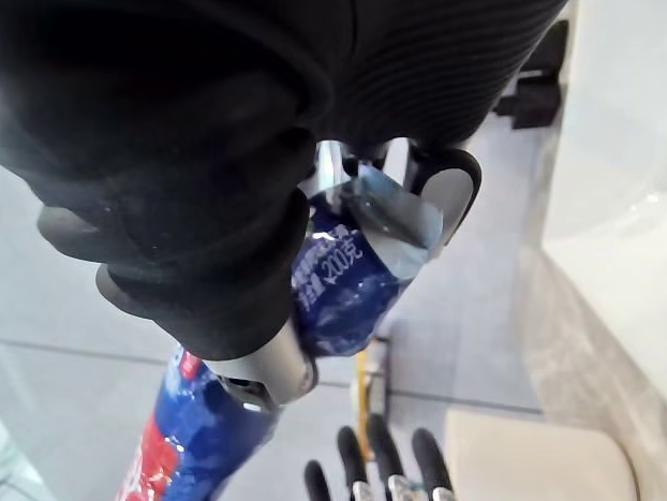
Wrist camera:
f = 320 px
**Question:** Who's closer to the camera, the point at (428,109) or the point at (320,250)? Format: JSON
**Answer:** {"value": "point at (428,109)"}

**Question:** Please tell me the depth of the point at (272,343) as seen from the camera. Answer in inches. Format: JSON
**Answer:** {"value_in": 3.4}

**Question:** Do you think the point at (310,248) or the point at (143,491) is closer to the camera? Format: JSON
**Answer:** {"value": "point at (310,248)"}

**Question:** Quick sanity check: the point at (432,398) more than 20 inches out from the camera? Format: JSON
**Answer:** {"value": true}

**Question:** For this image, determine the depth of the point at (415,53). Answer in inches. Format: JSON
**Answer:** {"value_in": 2.5}

